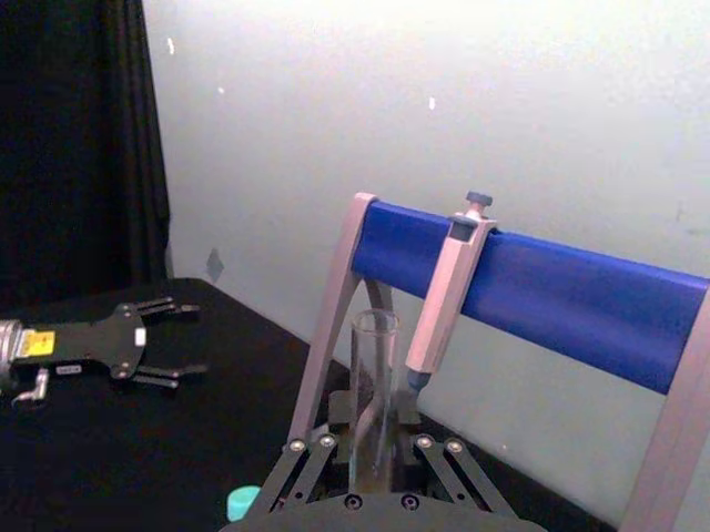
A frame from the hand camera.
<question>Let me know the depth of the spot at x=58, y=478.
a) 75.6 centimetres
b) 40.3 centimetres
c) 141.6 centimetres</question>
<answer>b) 40.3 centimetres</answer>
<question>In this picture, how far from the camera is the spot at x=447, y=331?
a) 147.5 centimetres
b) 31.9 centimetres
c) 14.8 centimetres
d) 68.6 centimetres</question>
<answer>b) 31.9 centimetres</answer>
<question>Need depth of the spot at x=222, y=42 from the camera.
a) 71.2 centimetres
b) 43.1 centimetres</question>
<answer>a) 71.2 centimetres</answer>
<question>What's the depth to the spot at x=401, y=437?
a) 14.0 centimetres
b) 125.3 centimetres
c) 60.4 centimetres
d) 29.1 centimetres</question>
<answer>a) 14.0 centimetres</answer>
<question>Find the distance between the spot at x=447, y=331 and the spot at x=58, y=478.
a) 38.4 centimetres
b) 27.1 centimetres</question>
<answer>a) 38.4 centimetres</answer>
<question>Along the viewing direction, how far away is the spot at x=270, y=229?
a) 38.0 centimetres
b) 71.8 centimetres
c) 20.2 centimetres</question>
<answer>b) 71.8 centimetres</answer>
